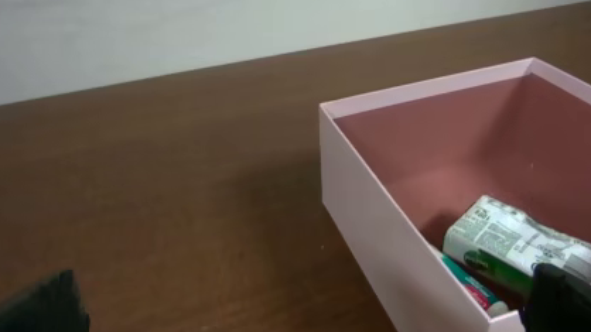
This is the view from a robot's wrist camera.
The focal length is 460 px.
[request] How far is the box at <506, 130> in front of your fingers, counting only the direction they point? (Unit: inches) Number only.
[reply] 11.5
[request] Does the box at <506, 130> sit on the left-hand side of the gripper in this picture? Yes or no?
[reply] no
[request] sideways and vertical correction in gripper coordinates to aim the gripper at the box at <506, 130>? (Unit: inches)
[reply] 6.9 right / 4.2 down
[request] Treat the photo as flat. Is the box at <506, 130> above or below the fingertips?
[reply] above
